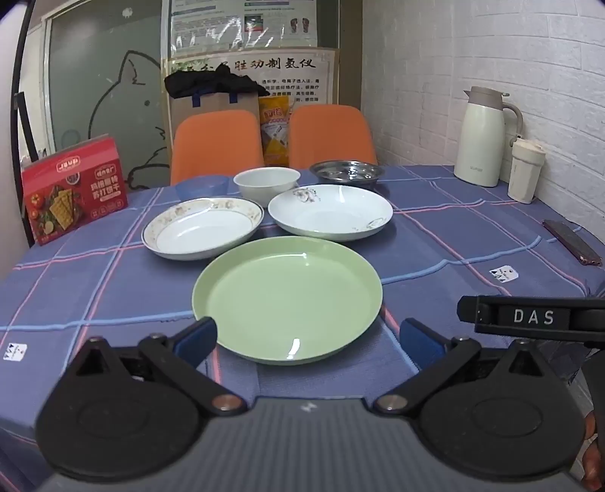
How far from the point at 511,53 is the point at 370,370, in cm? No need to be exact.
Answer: I get 82 centimetres.
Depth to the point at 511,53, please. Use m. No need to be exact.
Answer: Looks like 0.46 metres.
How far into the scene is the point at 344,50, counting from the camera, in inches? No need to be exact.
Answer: Roughly 49 inches.
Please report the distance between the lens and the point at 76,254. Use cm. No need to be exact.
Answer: 33 centimetres, roughly.
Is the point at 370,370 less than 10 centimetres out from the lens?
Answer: No
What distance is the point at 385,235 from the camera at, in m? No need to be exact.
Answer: 0.38 metres or so.
